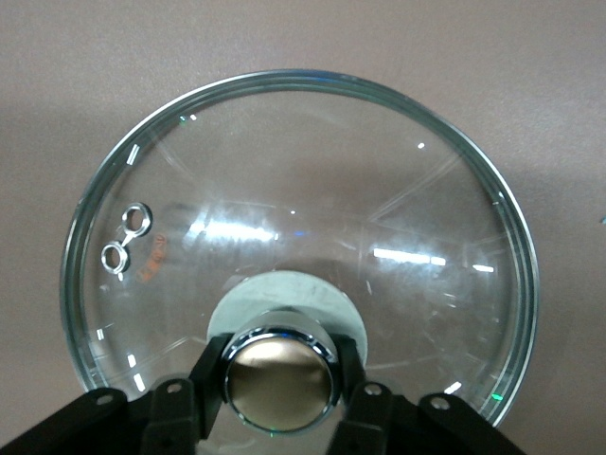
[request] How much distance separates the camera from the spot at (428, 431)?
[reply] 10.3 cm
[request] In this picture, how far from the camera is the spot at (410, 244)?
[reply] 18.1 cm
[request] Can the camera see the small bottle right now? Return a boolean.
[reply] false
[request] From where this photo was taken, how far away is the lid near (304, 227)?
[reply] 18.3 cm
